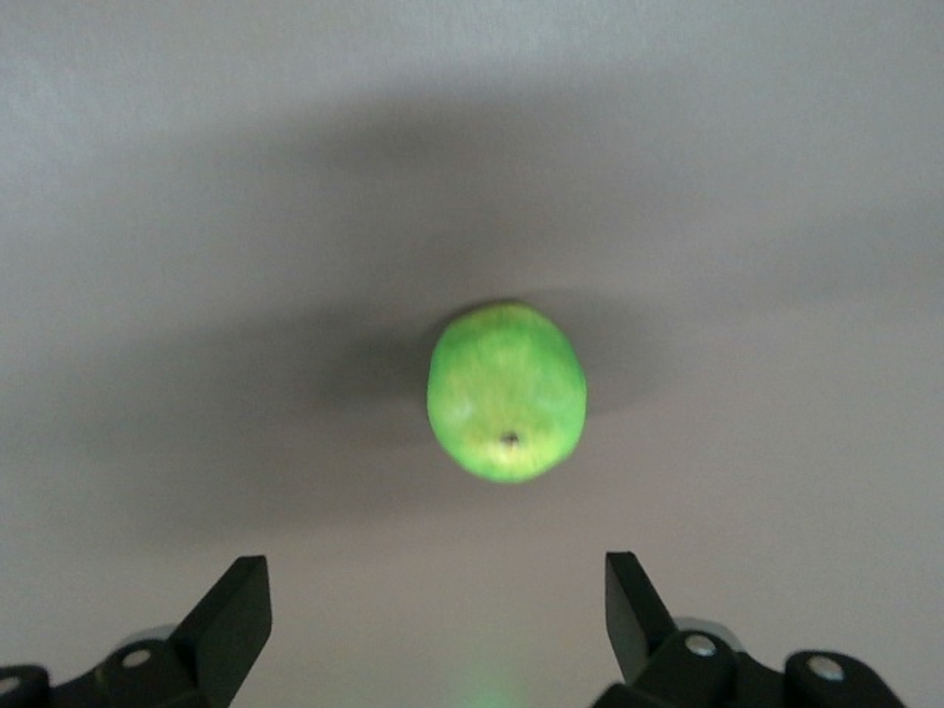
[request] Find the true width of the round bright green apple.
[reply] ~7.3 cm
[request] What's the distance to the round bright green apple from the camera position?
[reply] ~24.9 cm
